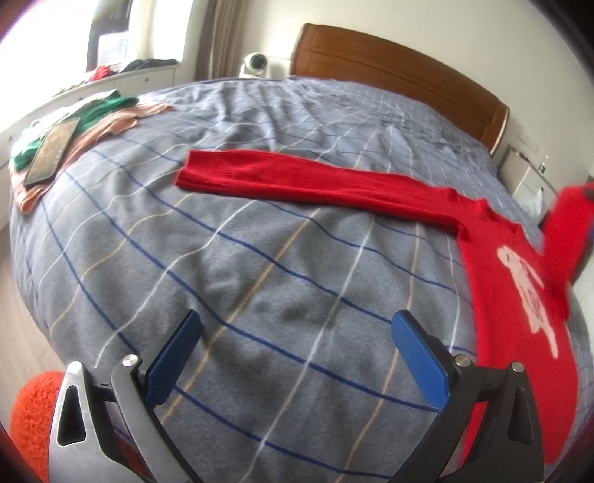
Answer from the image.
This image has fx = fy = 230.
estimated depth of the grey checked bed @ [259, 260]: 0.149 m
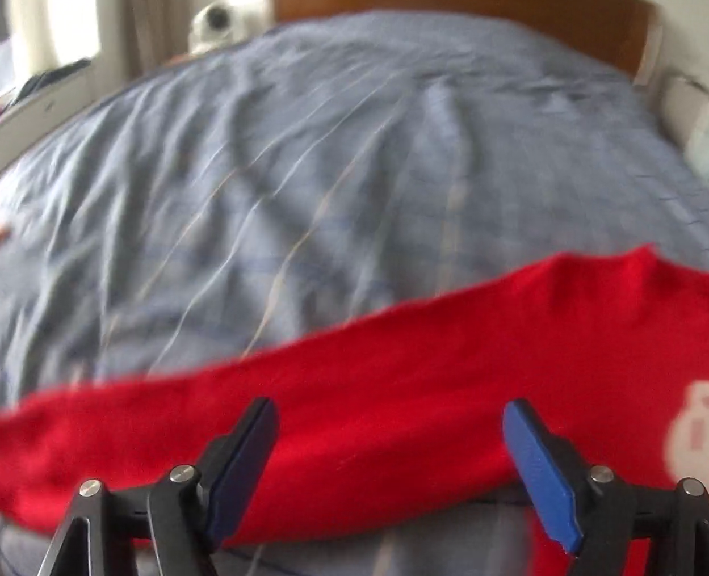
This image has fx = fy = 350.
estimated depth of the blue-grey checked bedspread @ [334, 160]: 0.314 m
